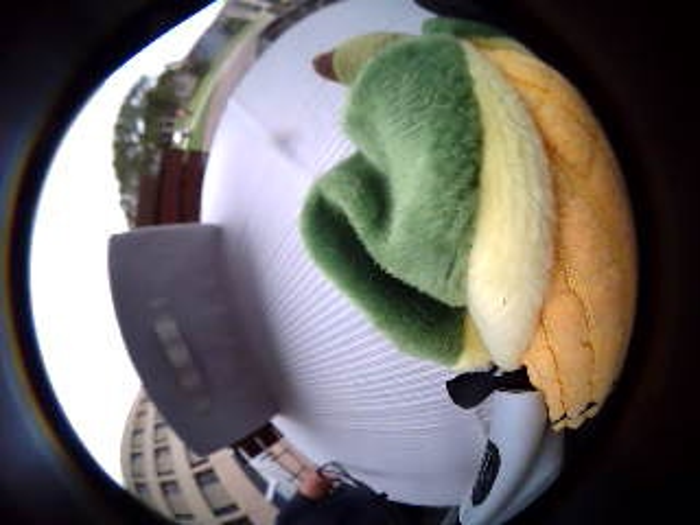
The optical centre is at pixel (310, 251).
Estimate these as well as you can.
Depth-wise, of the point at (217, 239) and the point at (169, 300), the nearer is the point at (169, 300).
In this photo, of the point at (167, 346) and the point at (226, 394), the one closer to the camera is the point at (167, 346).
The distance from the camera to the point at (200, 316) is 17 centimetres.
By my estimate, the point at (158, 239) is 15 centimetres from the camera.
The depth of the point at (180, 331) is 15 centimetres.
